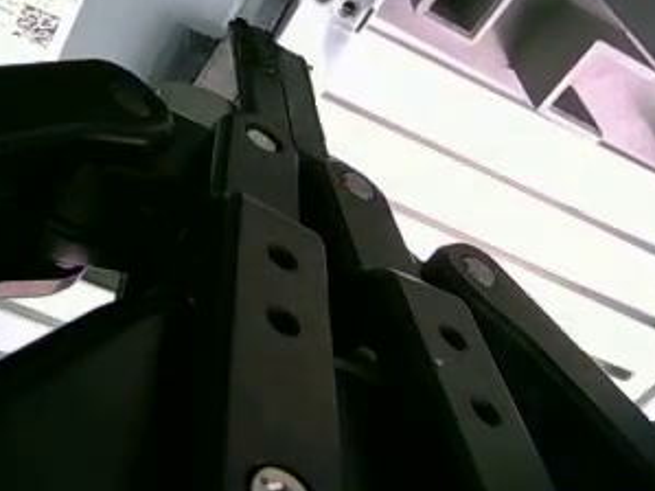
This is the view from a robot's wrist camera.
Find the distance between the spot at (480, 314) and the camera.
The spot at (480, 314) sits about 117 mm away.
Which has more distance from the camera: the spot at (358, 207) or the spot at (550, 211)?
The spot at (550, 211) lies farther out.
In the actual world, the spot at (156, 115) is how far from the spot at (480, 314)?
49 mm or so.
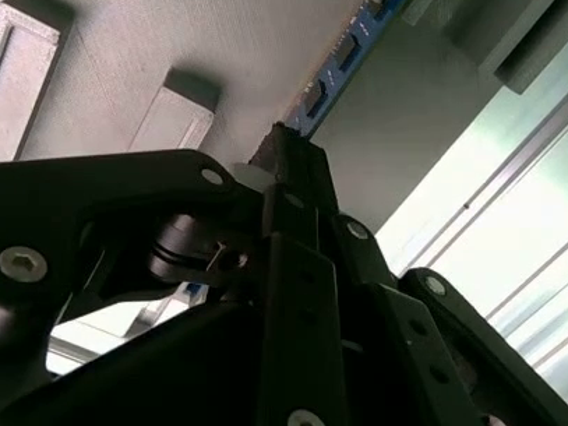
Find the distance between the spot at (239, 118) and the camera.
The spot at (239, 118) sits about 171 mm away.
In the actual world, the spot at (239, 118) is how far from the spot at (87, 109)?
47 mm or so.
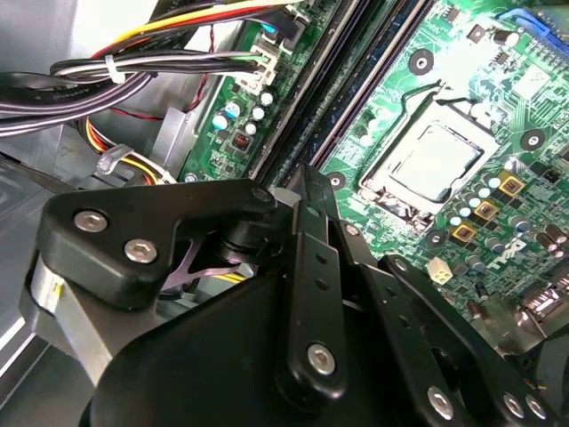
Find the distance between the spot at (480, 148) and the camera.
The spot at (480, 148) sits about 185 mm away.
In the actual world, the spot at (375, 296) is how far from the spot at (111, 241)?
63 mm or so.
